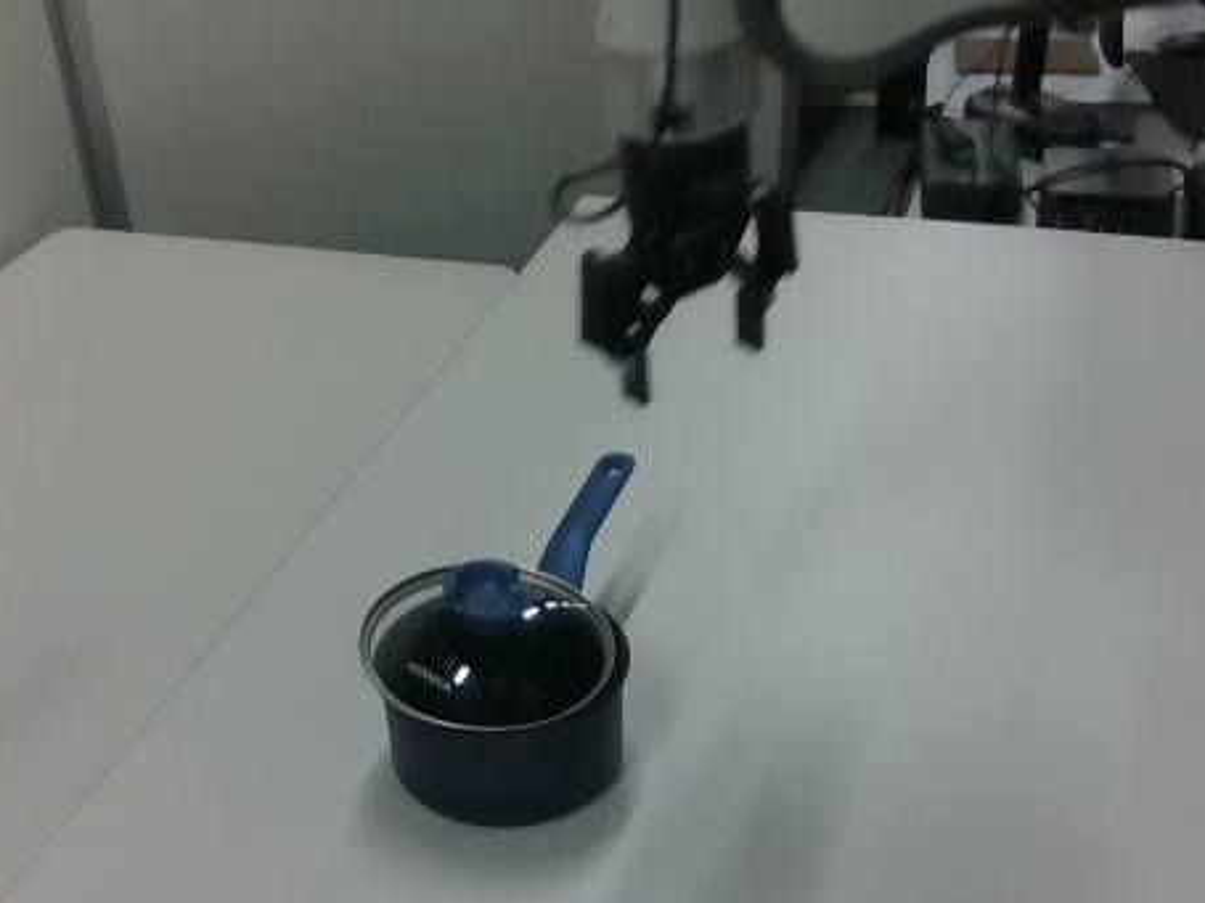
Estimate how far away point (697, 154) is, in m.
0.891
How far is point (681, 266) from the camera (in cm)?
94.5
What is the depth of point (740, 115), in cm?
88.1
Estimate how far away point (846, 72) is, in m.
0.771
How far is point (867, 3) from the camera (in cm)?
73.5
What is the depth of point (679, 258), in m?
0.947
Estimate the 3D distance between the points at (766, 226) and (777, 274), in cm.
3.2
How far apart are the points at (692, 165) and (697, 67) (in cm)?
5.7
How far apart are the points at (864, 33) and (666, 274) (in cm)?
22.6
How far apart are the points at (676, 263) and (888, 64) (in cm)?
20.4
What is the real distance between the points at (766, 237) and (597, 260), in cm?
13.0
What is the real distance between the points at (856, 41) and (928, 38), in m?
0.036
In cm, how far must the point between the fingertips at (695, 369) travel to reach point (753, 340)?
4.4
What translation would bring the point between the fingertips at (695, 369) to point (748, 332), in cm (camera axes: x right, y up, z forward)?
3.5, 2.5, 1.0
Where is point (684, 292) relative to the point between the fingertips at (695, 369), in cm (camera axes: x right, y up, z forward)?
-1.3, 3.7, -5.3
